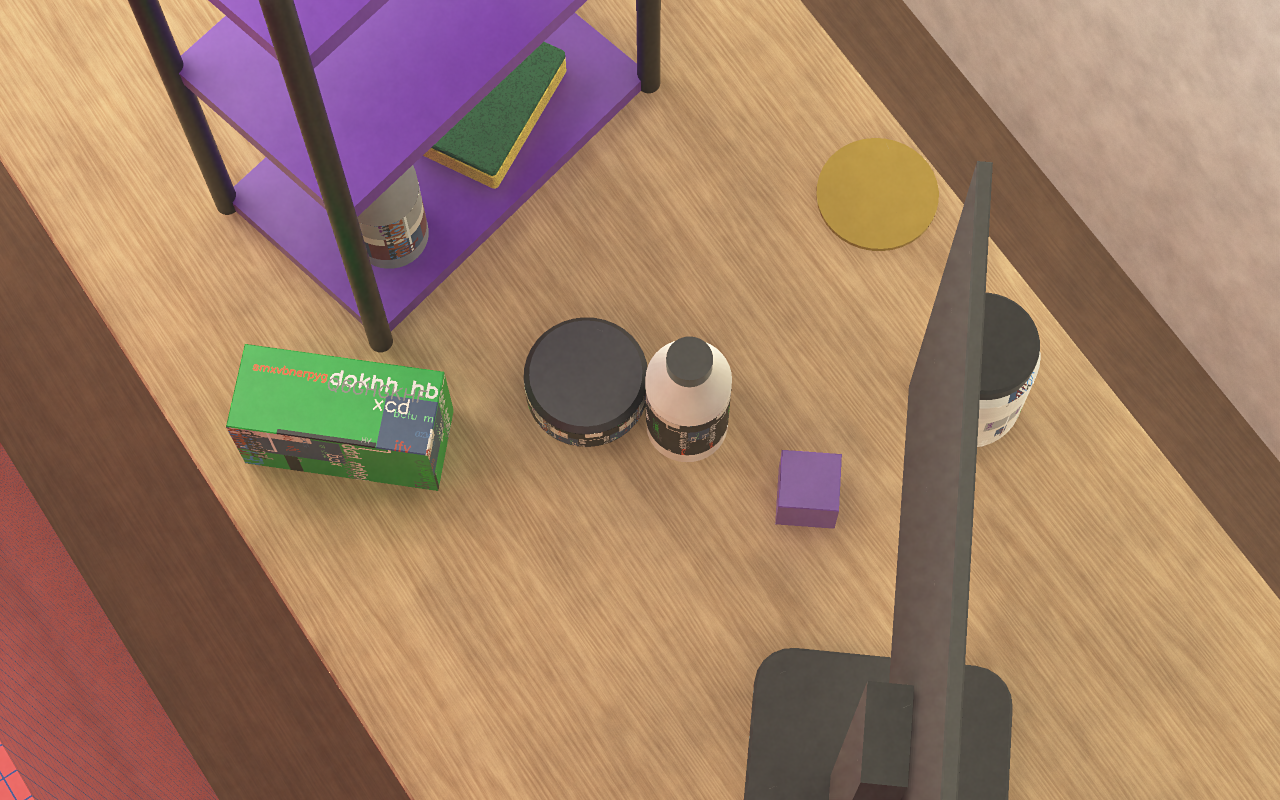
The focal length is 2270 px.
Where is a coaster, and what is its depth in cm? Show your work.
Position in the image: (877, 194)
Opposite edges: (816, 194), (938, 194)
Apparent size = 938 - 816 = 122 px
Actual size: about 8.7 cm
Depth = focal length * actual size / apparent size = 2270 * 8.7 / 122 = 161.9 cm
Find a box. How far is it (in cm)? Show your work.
Position in the image: (341, 417)
Opposite edges: (232, 401), (449, 432)
Apparent size = sqrt((449 - 232)^2 + (432 - 401)^2) = 219 px
Actual size: about 14.5 cm
Depth = focal length * actual size / apparent size = 2270 * 14.5 / 219 = 150.3 cm
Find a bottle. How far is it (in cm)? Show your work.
Position in the image: (688, 399)
Opposite edges: (646, 399), (730, 399)
Apparent size = 730 - 646 = 84 px
Actual size: about 5.5 cm
Depth = focal length * actual size / apparent size = 2270 * 5.5 / 84 = 148.6 cm
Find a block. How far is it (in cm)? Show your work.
Position in the image: (808, 489)
Opposite edges: (806, 526), (811, 452)
Apparent size = sqrt((811 - 806)^2 + (526 - 452)^2) = 74 px
Actual size: about 5.0 cm
Depth = focal length * actual size / apparent size = 2270 * 5.0 / 74 = 153.4 cm
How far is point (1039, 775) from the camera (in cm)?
147.8
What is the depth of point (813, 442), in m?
1.56
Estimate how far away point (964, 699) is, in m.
1.49
